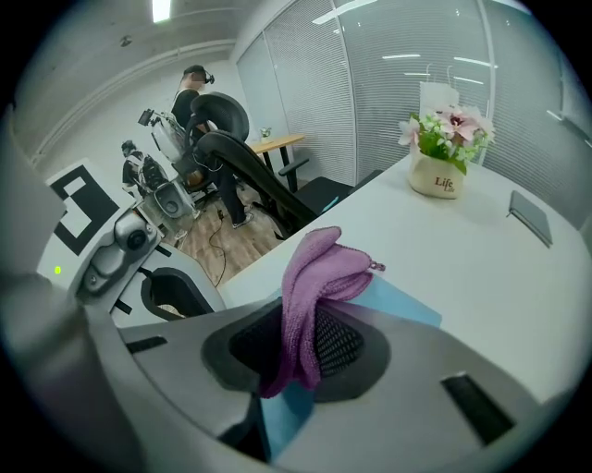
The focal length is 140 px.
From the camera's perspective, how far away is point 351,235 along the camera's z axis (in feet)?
0.648

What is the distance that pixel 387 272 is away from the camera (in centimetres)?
14.3

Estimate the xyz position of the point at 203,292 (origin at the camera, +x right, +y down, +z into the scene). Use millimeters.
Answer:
(-91, 59, 115)

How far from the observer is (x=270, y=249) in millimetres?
1277

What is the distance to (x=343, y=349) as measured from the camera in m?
0.062

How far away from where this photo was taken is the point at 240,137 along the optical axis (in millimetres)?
287

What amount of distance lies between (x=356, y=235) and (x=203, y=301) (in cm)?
20.4

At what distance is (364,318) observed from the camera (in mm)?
66

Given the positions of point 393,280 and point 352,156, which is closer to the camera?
point 393,280

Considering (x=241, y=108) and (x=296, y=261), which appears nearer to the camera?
(x=296, y=261)

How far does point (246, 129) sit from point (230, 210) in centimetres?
134.9

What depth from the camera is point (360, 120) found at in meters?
1.059

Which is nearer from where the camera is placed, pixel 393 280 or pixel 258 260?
pixel 393 280

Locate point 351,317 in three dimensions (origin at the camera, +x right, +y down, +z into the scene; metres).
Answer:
(0.031, 0.049, 0.069)

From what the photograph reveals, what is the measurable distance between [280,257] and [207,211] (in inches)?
101.00

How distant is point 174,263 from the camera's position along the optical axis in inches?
4.33

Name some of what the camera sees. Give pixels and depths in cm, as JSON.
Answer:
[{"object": "cover", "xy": [400, 301], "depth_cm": 10.8}]

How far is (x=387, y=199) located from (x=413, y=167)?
10.4 centimetres
